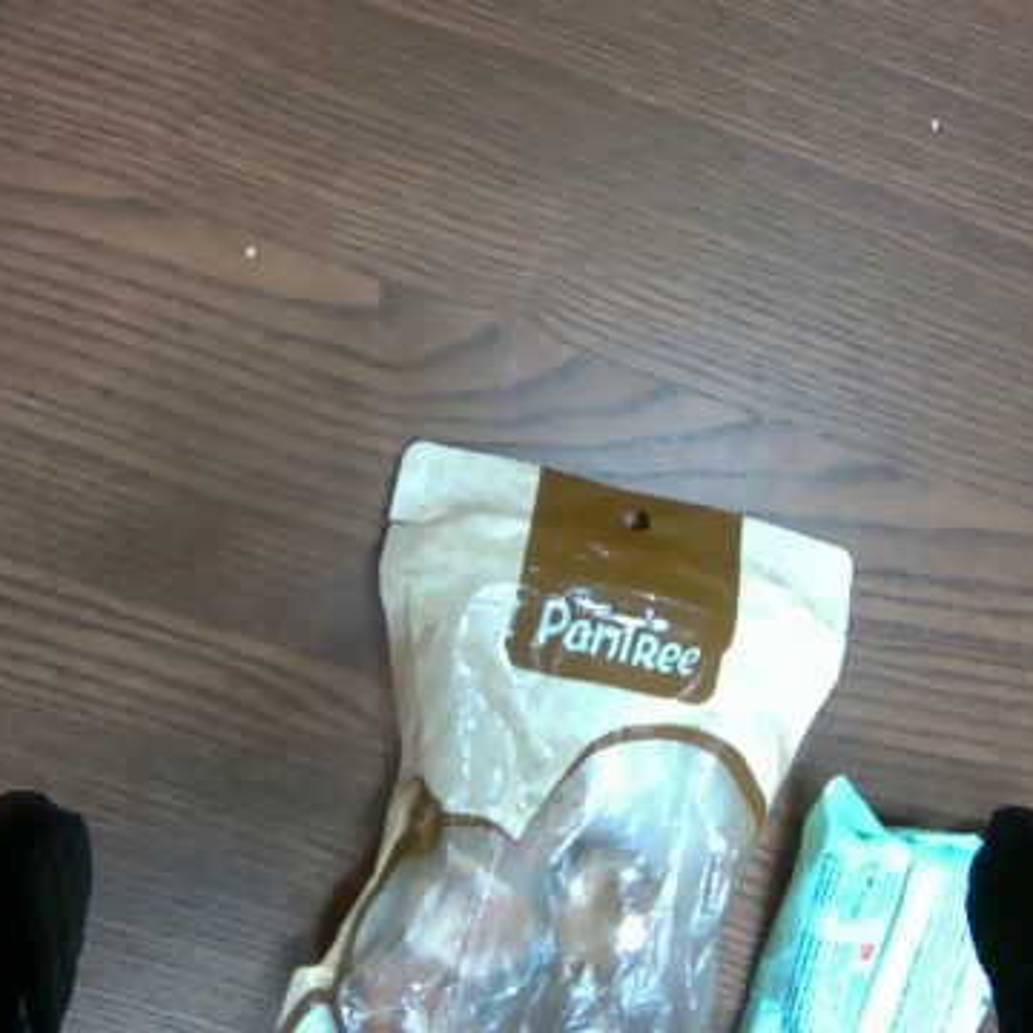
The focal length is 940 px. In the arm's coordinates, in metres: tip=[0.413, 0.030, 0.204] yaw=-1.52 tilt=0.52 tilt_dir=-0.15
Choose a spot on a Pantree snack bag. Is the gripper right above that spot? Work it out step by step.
Pantree snack bag: pixel (621, 621)
Spot straight below the gripper: (444, 663)
Offset right in the picture ≈ 0.054 m
Offset up in the picture ≈ 0.012 m
Picture right, in the arm's axes = (cos(yaw), sin(yaw)) = (cos(-1.52), sin(-1.52)) = (0.051, -0.999)
Picture up, in the arm's axes = (-sin(yaw), cos(yaw)) = (0.999, 0.051)
Move = offset right * picture right + offset up * picture up = 0.054 * (0.051, -0.999) + 0.012 * (0.999, 0.051) = (0.015, -0.053) m
Goal = tip + move = (0.413, 0.030) + (0.015, -0.053) = (0.428, -0.023) m
Length of the move = sqrt(0.015^2 + (-0.053)^2) = 0.055 m
Lined up (within 0.02 m)? 0.055 >= 0.02, so no
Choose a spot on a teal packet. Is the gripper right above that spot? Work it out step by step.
Teal packet: pixel (870, 965)
Spot straight below the gripper: (444, 663)
Offset right in the picture ≈ 0.133 m
Offset up in the picture ≈ -0.094 m
Picture right, in the arm's axes = (cos(yaw), sin(yaw)) = (cos(-1.52), sin(-1.52)) = (0.051, -0.999)
Picture up, in the arm's axes = (-sin(yaw), cos(yaw)) = (0.999, 0.051)
Move = offset right * picture right + offset up * picture up = 0.133 * (0.051, -0.999) + (-0.094) * (0.999, 0.051) = (-0.087, -0.138) m
Goal = tip + move = (0.413, 0.030) + (-0.087, -0.138) = (0.326, -0.108) m
Length of the move = sqrt((-0.087)^2 + (-0.138)^2) = 0.163 m
Lined up (within 0.02 m)? 0.163 >= 0.02, so no
